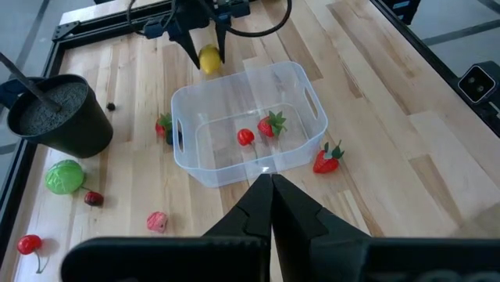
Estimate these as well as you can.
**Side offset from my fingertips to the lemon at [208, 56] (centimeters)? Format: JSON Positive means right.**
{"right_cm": -8.9}

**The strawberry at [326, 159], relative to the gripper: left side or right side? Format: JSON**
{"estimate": "right"}

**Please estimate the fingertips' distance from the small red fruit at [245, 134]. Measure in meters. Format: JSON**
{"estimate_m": 0.283}

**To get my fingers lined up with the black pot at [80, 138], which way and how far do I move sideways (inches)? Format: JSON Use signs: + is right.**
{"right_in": -10.8}

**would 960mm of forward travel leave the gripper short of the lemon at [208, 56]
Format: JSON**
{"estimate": false}

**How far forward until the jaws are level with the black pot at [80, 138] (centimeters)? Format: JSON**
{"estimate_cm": 26.8}

